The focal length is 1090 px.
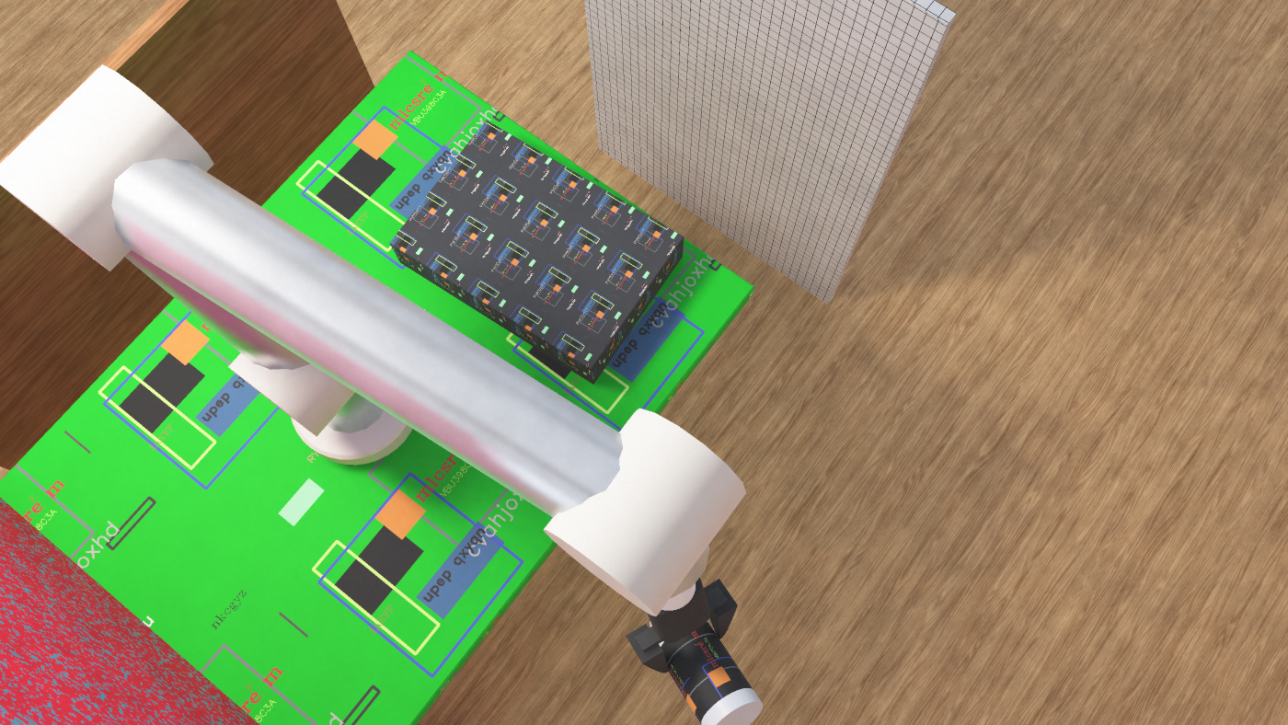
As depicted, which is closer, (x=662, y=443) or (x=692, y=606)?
(x=662, y=443)

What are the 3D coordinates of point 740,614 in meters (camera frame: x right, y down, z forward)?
(0.173, 0.453, 1.955)

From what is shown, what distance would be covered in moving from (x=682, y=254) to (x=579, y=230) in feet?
0.431

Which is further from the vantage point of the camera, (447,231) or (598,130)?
(598,130)

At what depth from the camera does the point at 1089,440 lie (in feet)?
6.719

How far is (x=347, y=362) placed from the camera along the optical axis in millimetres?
814

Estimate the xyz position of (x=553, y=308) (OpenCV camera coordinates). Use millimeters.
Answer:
(-103, -61, 1238)

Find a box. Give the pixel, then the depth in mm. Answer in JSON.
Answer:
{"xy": [539, 250], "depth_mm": 1261}

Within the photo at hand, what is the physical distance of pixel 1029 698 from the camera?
1.907m

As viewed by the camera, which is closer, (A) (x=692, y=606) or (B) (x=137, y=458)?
(A) (x=692, y=606)

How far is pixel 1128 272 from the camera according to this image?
2151 mm

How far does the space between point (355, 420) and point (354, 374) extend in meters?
0.386

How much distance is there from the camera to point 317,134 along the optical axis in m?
1.632

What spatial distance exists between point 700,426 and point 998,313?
24.79 inches

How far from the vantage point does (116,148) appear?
81.0 cm

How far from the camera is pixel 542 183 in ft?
4.223

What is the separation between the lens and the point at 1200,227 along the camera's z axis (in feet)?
7.152

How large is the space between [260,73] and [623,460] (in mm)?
918
